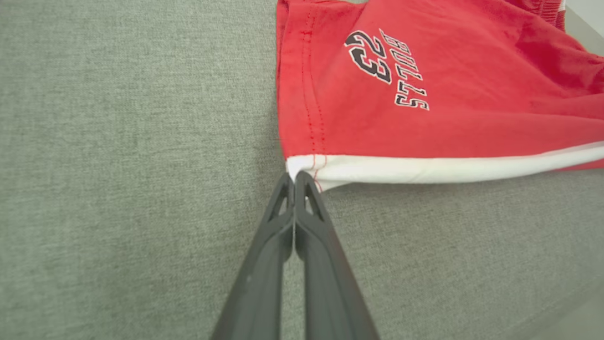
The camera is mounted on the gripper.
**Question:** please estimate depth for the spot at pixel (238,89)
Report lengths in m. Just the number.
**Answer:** 0.137

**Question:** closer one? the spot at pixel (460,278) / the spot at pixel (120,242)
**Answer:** spot at pixel (120,242)

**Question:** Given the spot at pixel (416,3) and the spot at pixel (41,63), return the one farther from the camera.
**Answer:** spot at pixel (416,3)

